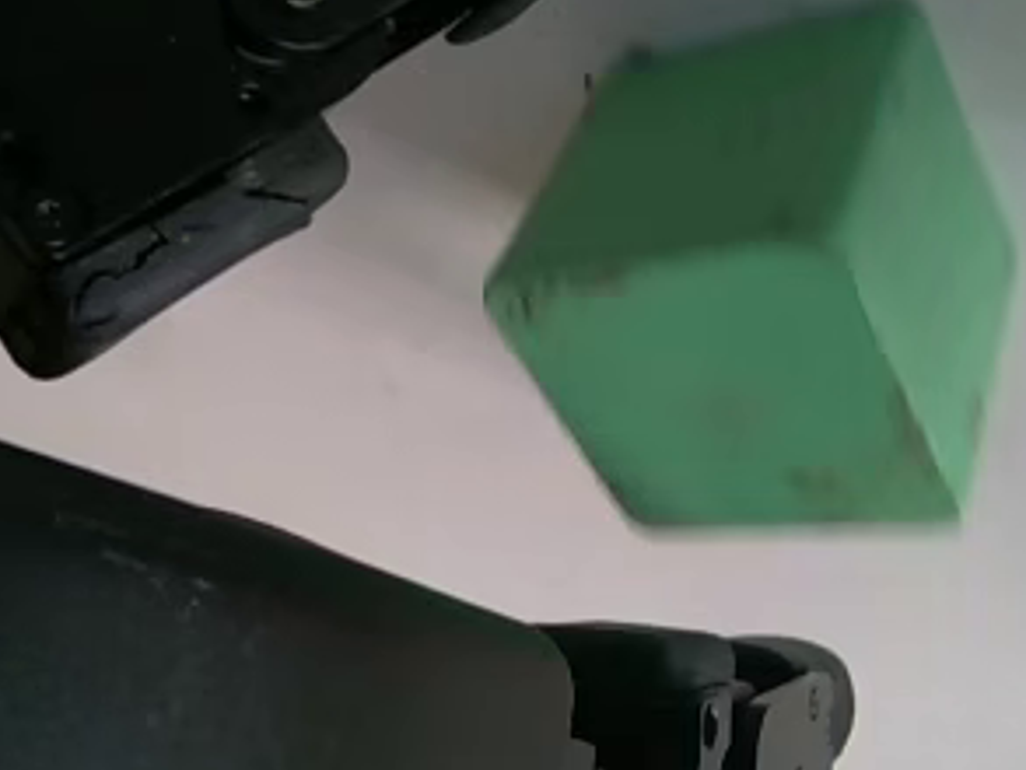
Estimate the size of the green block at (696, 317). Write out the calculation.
True span: about 6.8 cm
Endpoints: (526, 365), (1005, 232)
Apparent span = sqrt((1005 - 526)^2 + (365 - 232)^2) = 497 px
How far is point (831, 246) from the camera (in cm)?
14.7
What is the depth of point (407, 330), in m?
0.261
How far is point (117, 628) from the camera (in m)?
0.065
